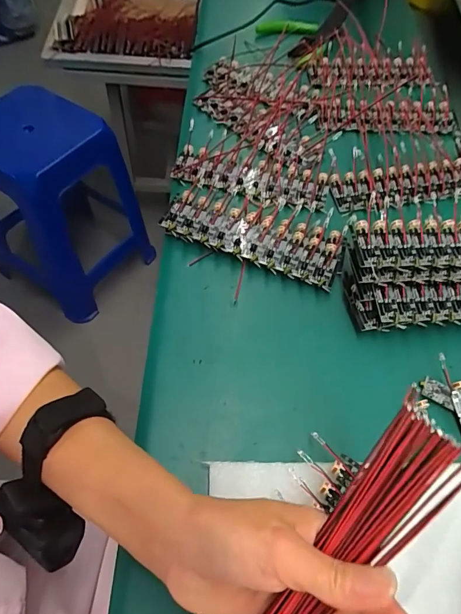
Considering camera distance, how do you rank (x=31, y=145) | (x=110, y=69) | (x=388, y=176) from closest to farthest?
(x=388, y=176)
(x=31, y=145)
(x=110, y=69)

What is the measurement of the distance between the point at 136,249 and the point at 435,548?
1215 millimetres

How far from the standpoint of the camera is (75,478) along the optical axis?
211 millimetres

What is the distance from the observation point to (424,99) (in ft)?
1.684

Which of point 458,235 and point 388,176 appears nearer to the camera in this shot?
point 458,235

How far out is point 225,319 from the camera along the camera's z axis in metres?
0.333

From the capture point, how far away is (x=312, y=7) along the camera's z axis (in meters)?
0.621

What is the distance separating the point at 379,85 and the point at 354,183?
0.630ft

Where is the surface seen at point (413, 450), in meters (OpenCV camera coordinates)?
(0.081, 0.064, 0.166)

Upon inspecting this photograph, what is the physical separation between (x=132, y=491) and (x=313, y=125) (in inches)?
16.99

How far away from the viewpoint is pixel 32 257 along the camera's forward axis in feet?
4.363

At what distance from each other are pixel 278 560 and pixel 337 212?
12.97 inches

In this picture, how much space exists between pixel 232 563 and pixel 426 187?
1.376 feet

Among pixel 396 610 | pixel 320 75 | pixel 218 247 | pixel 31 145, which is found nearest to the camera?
pixel 396 610

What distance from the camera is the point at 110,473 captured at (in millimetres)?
205

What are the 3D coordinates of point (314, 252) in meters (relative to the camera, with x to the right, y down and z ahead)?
(0.075, -0.045, 0.368)

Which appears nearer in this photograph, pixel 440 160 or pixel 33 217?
pixel 440 160

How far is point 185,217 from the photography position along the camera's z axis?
14.80 inches

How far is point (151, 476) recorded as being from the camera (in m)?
0.199

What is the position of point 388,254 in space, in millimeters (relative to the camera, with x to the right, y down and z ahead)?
(126, -39, 328)

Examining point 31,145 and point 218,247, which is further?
point 31,145

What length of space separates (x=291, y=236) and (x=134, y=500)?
268 millimetres

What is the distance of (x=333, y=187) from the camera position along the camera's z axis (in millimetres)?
426
